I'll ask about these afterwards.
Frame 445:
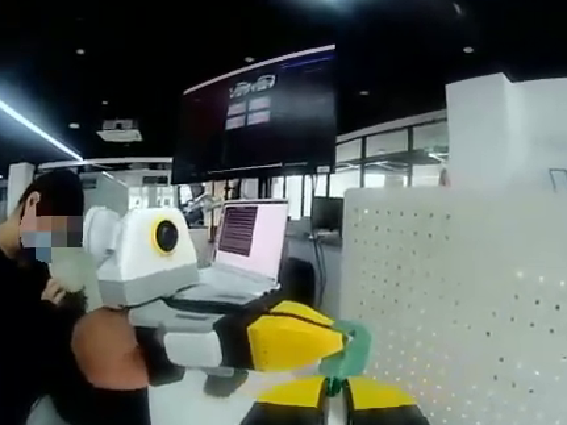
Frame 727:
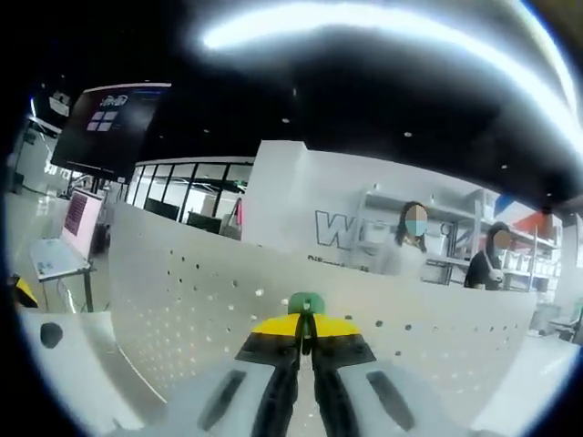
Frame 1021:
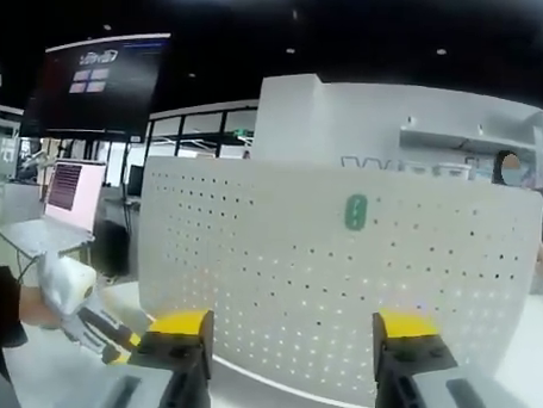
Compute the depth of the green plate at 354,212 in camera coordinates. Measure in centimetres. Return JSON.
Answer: {"value_cm": 30.3}
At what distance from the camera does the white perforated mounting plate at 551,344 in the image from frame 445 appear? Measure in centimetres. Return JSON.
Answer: {"value_cm": 15.1}
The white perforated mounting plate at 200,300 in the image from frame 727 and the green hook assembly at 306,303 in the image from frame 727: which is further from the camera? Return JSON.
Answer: {"value": "white perforated mounting plate"}
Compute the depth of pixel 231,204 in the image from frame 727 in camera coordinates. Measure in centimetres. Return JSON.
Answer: {"value_cm": 361.0}
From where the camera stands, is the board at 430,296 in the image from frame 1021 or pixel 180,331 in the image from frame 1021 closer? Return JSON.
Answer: {"value": "pixel 180,331 in the image from frame 1021"}
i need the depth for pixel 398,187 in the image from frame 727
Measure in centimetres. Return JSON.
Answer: {"value_cm": 245.8}
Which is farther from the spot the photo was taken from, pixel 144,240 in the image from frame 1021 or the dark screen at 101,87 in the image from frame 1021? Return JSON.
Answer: {"value": "dark screen at 101,87 in the image from frame 1021"}
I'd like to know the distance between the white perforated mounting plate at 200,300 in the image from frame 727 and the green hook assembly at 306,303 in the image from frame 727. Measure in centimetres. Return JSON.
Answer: {"value_cm": 12.2}
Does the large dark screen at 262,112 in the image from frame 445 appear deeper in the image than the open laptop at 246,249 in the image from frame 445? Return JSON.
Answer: {"value": false}
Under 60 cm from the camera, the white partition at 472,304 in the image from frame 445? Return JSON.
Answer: {"value": true}
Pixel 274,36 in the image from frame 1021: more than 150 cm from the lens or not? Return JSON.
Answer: {"value": true}
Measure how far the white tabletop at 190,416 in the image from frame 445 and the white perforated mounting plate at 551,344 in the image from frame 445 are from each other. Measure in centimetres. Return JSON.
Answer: {"value_cm": 51.7}
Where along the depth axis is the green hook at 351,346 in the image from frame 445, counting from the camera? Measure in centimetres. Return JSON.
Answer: {"value_cm": 12.7}
